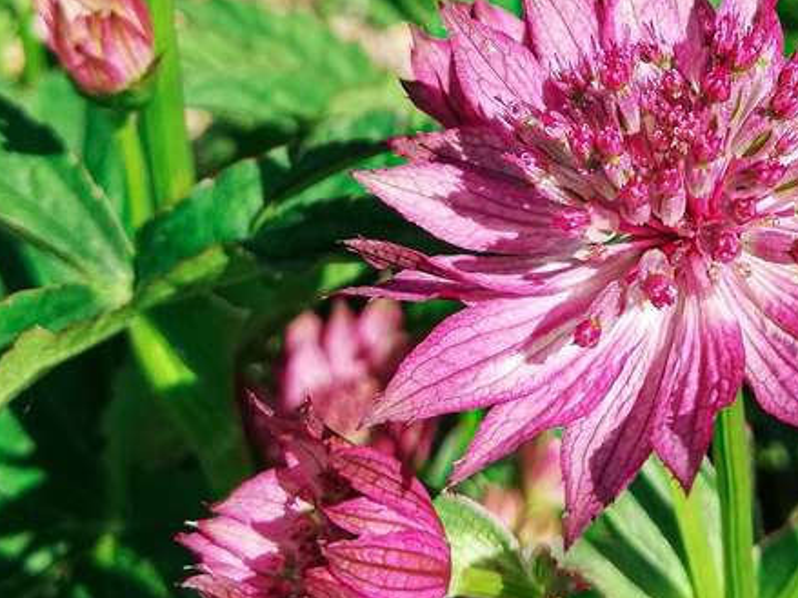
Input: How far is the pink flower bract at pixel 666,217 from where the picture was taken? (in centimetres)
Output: The camera is separated from the pink flower bract at pixel 666,217 by 12.7 cm.
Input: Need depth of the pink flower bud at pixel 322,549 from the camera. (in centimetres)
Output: Along the camera's viewing axis, the pink flower bud at pixel 322,549 is 11.8 cm out.
